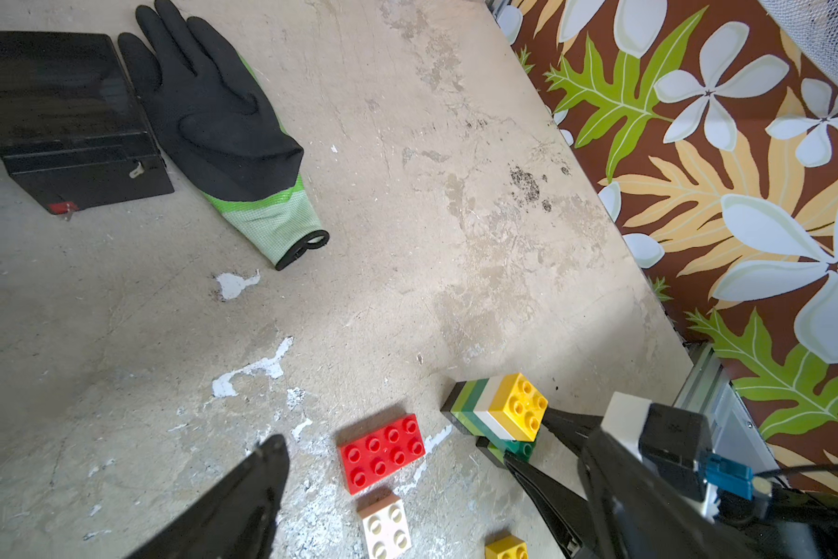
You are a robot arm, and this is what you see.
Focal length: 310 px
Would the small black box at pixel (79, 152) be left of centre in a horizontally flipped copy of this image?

no

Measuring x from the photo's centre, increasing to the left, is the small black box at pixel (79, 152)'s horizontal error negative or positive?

positive

